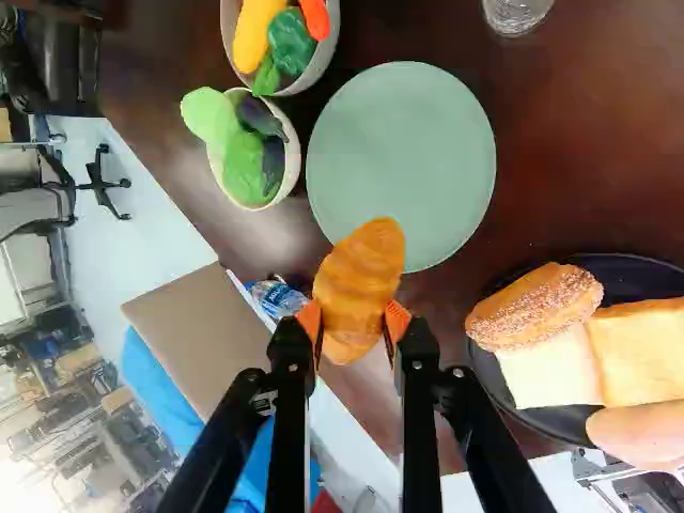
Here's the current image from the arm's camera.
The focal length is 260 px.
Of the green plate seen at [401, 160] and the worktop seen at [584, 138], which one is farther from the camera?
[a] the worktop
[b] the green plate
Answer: [b]
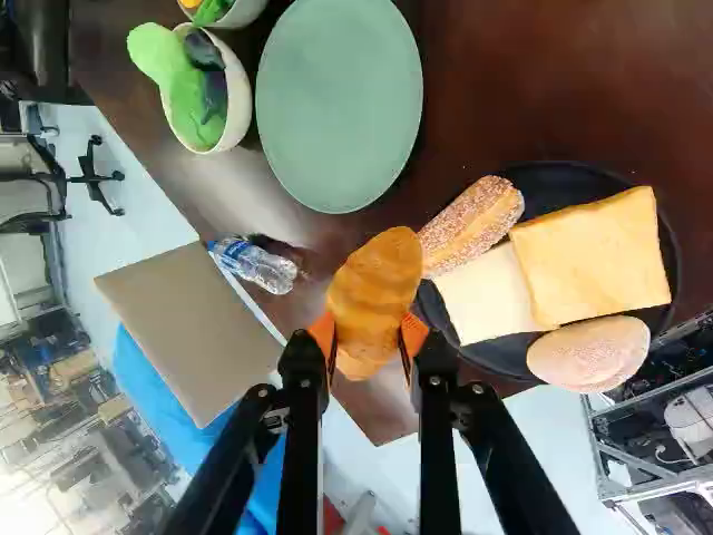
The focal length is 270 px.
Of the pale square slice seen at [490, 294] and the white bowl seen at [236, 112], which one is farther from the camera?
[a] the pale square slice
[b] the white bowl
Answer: [b]
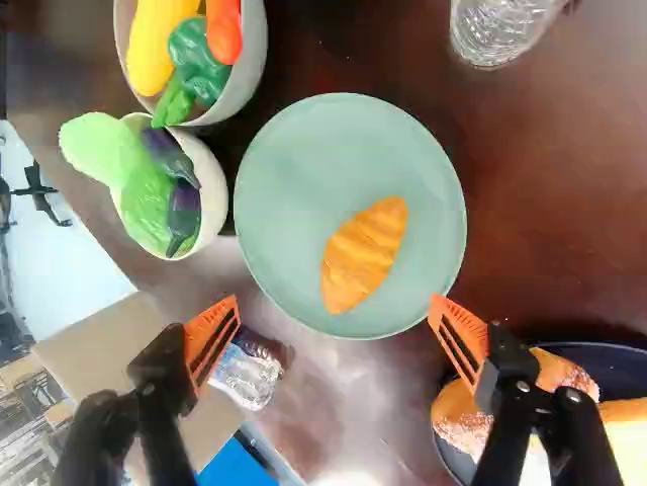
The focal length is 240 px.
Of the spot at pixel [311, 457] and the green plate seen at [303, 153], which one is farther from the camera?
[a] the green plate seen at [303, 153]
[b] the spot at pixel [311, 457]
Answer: [b]
